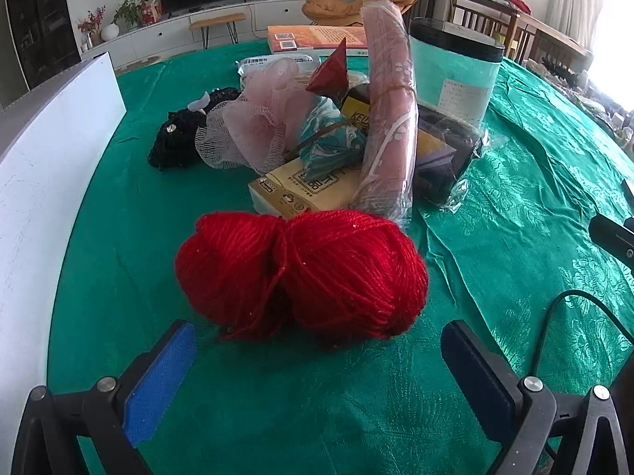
open gripper how much for the red yarn? No need to be exact. -> approx. 5 cm
Quick check: how far is the red yarn located at (346, 275) from the orange book located at (284, 39)? No need to be exact. -> approx. 48 cm
